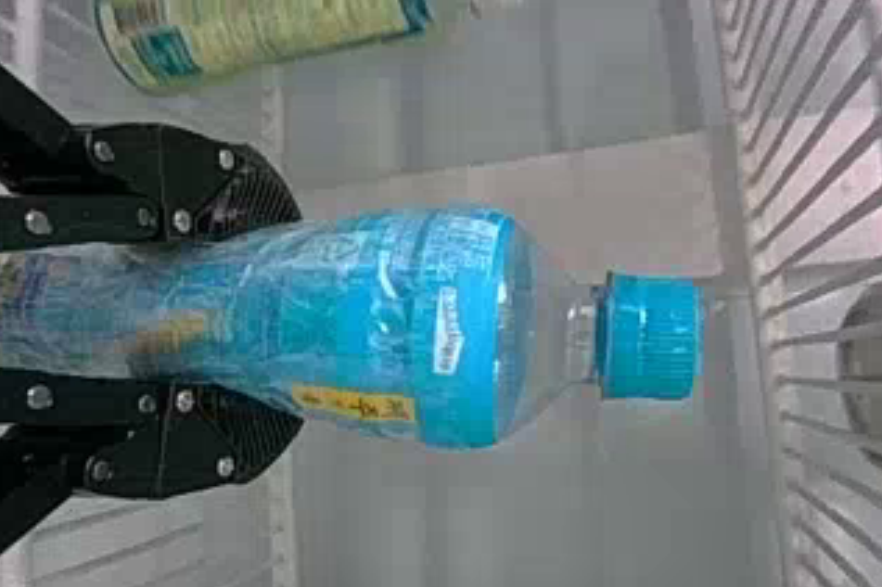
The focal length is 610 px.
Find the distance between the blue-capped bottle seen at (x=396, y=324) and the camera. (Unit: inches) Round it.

approximately 5in

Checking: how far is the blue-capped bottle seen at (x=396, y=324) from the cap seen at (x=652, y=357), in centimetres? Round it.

approximately 6cm

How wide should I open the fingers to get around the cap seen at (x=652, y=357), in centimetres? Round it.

approximately 2cm

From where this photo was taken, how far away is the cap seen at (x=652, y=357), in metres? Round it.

approximately 0.14m

